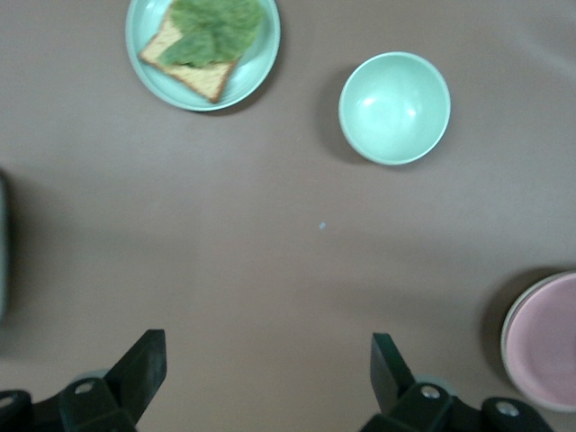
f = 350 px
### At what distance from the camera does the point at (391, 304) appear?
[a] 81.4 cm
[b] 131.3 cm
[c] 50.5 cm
[c] 50.5 cm

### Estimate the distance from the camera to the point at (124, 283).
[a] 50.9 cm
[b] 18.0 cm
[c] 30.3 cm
[a] 50.9 cm

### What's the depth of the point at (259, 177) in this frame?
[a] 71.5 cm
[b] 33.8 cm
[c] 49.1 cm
[c] 49.1 cm

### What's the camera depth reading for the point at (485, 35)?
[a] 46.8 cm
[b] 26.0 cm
[a] 46.8 cm

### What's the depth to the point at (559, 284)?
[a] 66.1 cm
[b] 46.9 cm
[b] 46.9 cm

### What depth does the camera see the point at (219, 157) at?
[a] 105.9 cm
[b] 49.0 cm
[b] 49.0 cm

